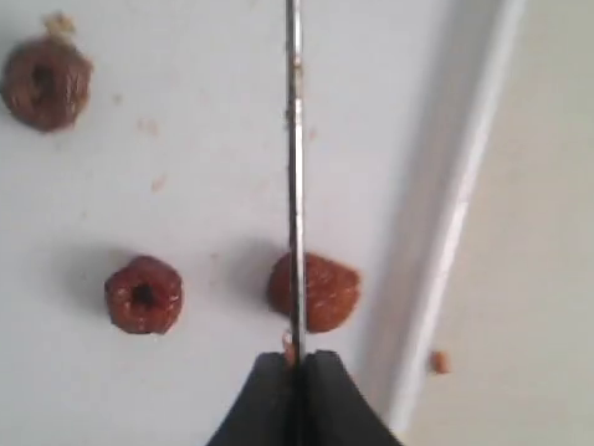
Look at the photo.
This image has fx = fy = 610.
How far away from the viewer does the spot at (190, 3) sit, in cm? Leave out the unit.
20.4
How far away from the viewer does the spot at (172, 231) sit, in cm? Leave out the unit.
21.4
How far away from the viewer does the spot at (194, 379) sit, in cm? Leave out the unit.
21.9
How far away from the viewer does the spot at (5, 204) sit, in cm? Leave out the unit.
21.1
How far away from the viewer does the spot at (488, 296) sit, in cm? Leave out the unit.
22.0
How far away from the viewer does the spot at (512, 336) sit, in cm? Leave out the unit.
22.2
